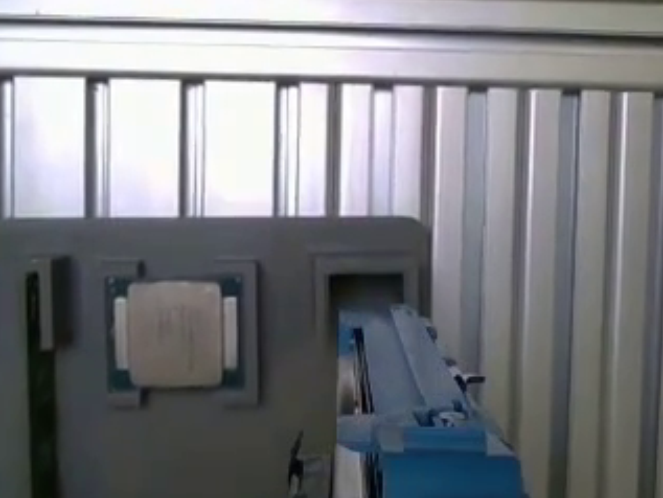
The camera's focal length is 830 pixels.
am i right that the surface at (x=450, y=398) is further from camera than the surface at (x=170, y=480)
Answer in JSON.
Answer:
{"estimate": false}
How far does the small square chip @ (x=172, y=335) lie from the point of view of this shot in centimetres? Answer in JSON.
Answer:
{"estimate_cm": 32.7}
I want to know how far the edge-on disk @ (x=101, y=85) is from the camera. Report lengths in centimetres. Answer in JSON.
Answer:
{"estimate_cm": null}
